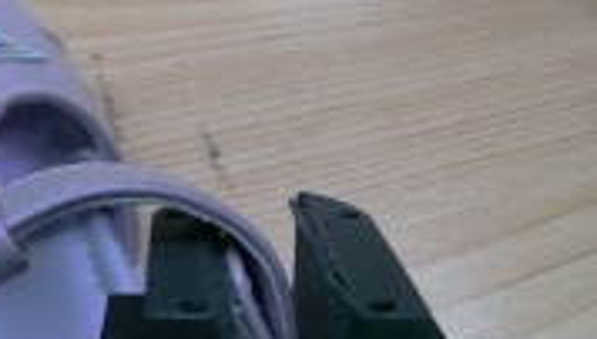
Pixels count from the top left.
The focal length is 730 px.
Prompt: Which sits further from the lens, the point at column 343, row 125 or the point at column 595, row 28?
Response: The point at column 595, row 28.

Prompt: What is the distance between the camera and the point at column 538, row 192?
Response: Roughly 0.178 m.

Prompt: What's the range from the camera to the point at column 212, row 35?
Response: Roughly 0.192 m.

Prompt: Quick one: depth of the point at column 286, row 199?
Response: Roughly 0.168 m.

